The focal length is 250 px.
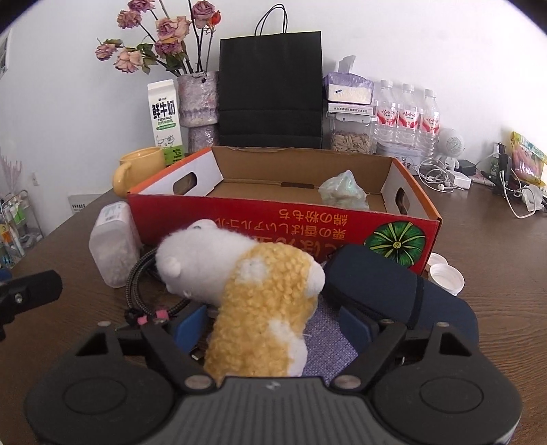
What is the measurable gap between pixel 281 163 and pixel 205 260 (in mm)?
313

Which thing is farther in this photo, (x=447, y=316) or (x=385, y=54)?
(x=385, y=54)

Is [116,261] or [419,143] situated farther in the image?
[419,143]

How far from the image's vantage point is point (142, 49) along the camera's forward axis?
0.449 m

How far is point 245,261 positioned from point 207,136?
578 mm

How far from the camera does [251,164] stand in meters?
0.438

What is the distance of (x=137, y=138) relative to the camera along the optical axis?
0.756 m

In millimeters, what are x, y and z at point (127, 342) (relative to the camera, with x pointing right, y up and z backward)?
(-53, -34, -76)

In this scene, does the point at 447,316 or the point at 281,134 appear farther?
the point at 281,134

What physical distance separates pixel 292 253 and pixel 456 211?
395mm

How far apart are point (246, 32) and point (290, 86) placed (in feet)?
0.831

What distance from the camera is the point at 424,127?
527mm

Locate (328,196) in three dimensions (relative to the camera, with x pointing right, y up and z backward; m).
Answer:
(0.068, 0.064, -0.314)

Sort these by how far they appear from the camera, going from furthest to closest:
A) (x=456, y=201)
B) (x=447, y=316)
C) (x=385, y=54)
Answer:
1. (x=385, y=54)
2. (x=456, y=201)
3. (x=447, y=316)

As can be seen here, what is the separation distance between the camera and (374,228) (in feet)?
0.688

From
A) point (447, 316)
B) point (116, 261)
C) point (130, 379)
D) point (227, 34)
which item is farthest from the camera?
point (227, 34)

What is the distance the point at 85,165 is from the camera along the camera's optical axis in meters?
0.862

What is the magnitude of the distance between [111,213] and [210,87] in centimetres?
48.0

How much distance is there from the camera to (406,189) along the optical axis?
0.296 m

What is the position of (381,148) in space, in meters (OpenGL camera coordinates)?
(0.251, 0.234, -0.529)

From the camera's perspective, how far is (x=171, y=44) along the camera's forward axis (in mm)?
404

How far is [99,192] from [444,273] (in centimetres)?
122.3

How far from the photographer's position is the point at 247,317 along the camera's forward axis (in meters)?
0.132
